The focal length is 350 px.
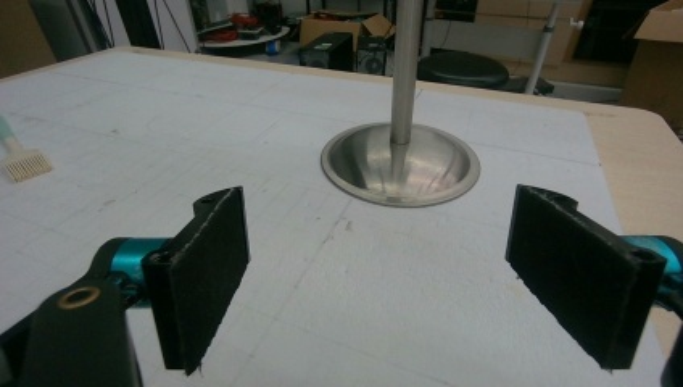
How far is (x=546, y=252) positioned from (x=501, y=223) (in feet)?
0.606

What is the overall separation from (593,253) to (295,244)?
0.637 ft

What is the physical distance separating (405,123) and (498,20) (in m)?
1.955

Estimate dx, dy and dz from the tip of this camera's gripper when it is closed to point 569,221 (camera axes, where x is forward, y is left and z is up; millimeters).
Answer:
(-35, -42, 2)

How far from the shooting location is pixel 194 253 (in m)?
0.071

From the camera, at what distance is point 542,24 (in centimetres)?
175.6

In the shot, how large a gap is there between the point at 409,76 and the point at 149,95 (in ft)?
1.235

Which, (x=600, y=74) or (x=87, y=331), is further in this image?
(x=600, y=74)

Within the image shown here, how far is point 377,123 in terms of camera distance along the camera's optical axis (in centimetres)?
38.2

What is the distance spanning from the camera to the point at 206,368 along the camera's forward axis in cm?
17.6

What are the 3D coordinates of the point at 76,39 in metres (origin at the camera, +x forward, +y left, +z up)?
(2.000, 1.523, 0.892)

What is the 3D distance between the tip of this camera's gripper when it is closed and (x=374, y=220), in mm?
151

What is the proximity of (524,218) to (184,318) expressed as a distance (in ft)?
0.280

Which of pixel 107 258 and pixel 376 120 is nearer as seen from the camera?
pixel 107 258

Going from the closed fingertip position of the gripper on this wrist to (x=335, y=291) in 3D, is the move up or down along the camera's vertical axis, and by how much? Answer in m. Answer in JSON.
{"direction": "down", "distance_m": 0.051}

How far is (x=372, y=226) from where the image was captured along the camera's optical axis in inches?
10.11

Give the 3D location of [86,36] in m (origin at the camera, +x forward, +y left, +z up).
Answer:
(1.977, 1.451, 0.900)

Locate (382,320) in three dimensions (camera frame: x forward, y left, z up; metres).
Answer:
(0.196, -0.024, -0.071)

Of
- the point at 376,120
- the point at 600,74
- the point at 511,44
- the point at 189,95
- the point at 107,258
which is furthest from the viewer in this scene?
the point at 600,74

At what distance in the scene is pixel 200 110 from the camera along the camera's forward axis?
433mm

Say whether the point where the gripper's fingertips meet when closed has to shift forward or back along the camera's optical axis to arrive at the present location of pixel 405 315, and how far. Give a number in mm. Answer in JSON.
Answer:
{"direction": "forward", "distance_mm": 85}

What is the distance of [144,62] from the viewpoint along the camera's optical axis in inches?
23.98

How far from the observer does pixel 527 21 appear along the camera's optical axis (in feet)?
5.830

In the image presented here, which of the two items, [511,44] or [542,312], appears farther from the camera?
[511,44]

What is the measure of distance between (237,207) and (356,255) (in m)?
0.149

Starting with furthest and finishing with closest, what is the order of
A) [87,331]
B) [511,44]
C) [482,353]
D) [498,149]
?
[511,44]
[498,149]
[482,353]
[87,331]

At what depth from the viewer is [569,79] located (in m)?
2.132
